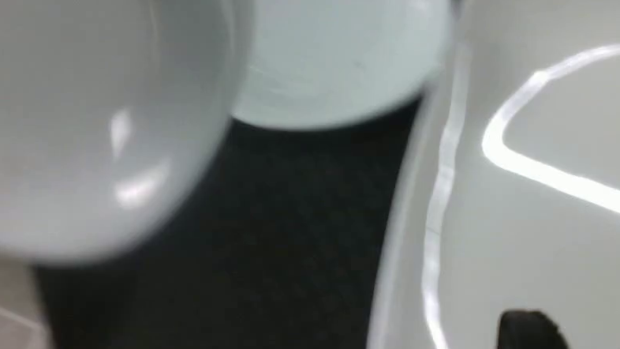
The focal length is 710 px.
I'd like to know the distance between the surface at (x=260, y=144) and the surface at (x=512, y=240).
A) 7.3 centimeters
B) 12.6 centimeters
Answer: B) 12.6 centimeters
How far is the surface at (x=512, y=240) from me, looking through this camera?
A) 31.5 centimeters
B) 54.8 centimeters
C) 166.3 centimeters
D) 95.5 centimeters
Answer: A) 31.5 centimeters
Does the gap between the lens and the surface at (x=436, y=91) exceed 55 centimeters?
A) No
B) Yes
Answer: A) No
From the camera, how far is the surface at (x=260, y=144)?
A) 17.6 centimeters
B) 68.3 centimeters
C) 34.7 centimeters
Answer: C) 34.7 centimeters
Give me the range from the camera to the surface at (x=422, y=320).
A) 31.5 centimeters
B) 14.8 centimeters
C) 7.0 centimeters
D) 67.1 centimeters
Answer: A) 31.5 centimeters
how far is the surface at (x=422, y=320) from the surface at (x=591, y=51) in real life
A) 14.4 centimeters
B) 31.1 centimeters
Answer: A) 14.4 centimeters
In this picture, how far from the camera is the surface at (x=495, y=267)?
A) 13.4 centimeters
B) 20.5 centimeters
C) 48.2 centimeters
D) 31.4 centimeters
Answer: D) 31.4 centimeters
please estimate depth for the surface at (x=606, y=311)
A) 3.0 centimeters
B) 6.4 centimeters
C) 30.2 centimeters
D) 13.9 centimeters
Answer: C) 30.2 centimeters
